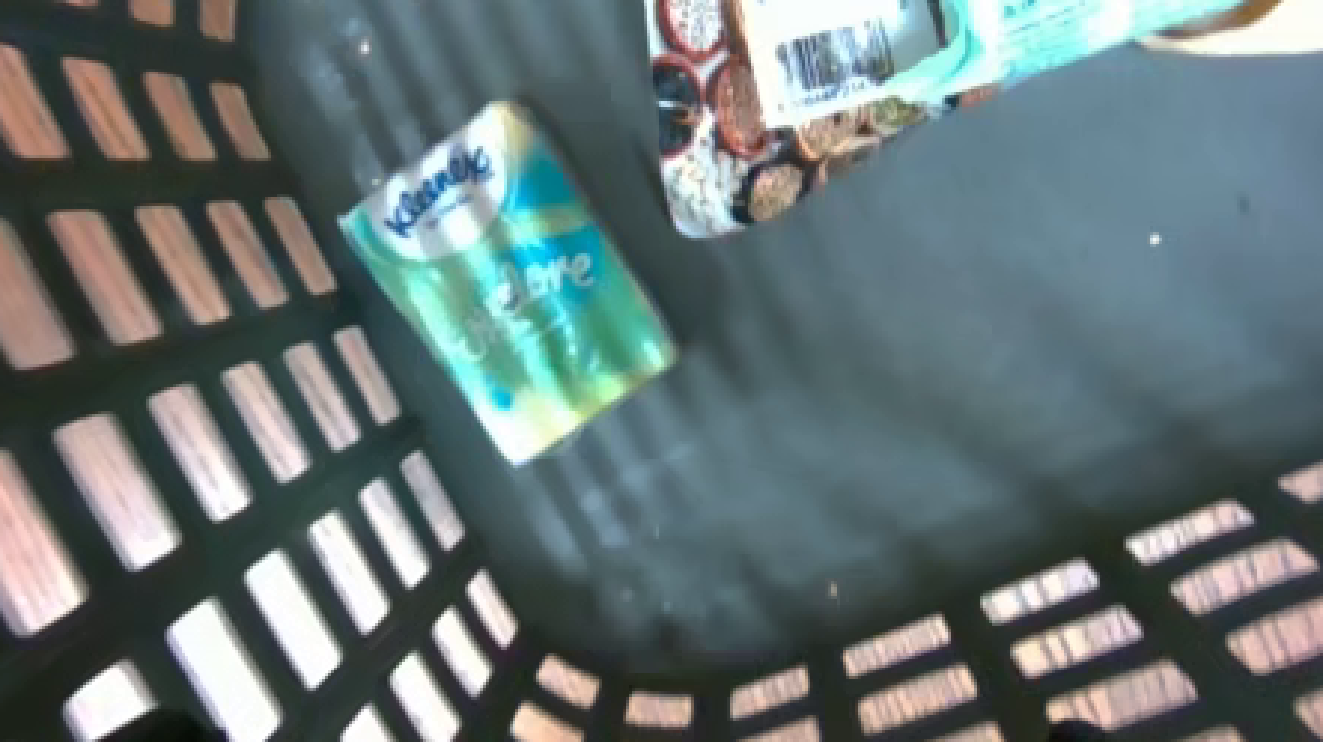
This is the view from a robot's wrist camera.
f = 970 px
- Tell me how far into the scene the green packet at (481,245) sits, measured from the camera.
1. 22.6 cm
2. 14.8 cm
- 1
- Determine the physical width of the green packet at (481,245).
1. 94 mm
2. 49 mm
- 2
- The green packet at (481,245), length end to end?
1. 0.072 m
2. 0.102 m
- 1
